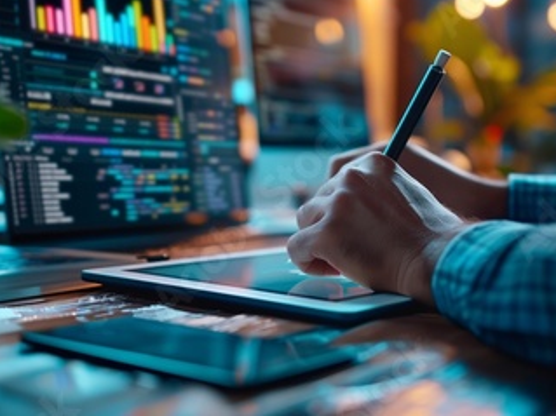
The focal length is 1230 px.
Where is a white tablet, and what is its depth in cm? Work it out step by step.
Position in the image: (257, 288)
Edge pixels: (86, 270), (417, 305)
Span in pixels = √((417 - 86)² + (305 - 270)²) = 333 px
True span ≈ 21.9 cm
Distance = focal length × true span / span in pixels = 1230 × 21.9 / 333 = 80.9 cm
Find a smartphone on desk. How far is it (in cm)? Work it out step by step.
Position in the image: (197, 348)
Edge pixels: (23, 338), (351, 359)
Span in pixels = √((351 - 23)² + (359 - 338)²) = 329 px
True span ≈ 17.9 cm
Distance = focal length × true span / span in pixels = 1230 × 17.9 / 329 = 66.9 cm
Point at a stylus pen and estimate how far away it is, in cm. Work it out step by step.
Position in the image: (417, 105)
Edge pixels: (389, 157), (445, 51)
Span in pixels = √((445 - 389)² + (157 - 51)²) = 120 px
True span ≈ 8.7 cm
Distance = focal length × true span / span in pixels = 1230 × 8.7 / 120 = 89.2 cm
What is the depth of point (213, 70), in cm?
123.2
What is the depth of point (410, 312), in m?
0.776
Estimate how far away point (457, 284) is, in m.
0.733
